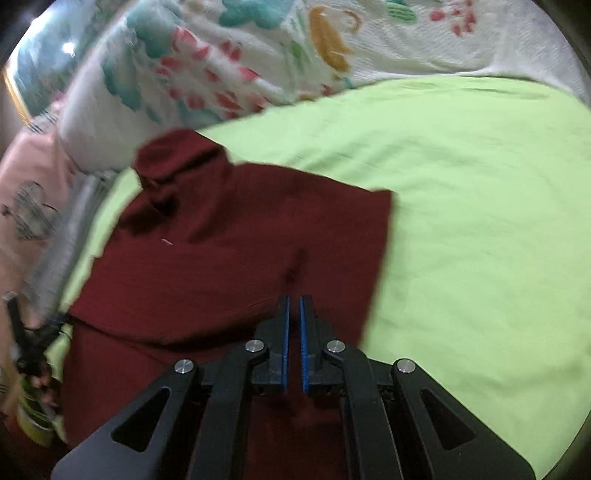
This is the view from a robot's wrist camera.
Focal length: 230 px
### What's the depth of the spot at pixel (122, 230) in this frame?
31.8 cm from the camera.

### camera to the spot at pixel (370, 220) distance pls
It's about 16.6 cm away.

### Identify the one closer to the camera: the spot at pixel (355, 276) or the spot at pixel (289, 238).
The spot at pixel (355, 276).

